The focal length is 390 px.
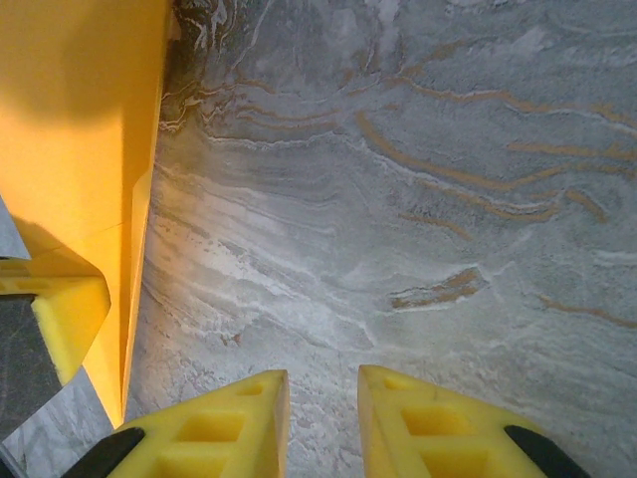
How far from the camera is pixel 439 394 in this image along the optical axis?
7.5 centimetres

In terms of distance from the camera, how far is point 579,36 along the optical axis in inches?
2.83

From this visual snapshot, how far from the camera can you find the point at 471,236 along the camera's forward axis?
8.6cm

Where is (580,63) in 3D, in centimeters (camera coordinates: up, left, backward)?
(3.3, -4.9, -7.2)

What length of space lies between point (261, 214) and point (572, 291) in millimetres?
89

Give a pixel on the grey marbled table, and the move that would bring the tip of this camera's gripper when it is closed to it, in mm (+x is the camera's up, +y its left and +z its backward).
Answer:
[448, 199], offset (45, -28, 4)

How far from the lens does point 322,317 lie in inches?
4.50

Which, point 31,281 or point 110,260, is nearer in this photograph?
point 31,281

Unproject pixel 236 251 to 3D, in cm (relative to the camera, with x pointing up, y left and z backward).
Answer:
(-0.4, 2.9, -13.7)

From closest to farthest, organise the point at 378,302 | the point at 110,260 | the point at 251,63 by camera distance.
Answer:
the point at 378,302 → the point at 251,63 → the point at 110,260

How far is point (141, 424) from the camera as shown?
0.215 ft

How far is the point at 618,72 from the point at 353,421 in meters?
0.10

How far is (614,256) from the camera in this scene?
7.1cm

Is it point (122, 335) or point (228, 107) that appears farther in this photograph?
point (122, 335)

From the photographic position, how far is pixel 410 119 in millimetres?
94

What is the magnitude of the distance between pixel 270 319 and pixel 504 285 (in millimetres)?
74

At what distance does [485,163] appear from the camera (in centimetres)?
8.4

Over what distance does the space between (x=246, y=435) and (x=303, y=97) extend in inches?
3.56
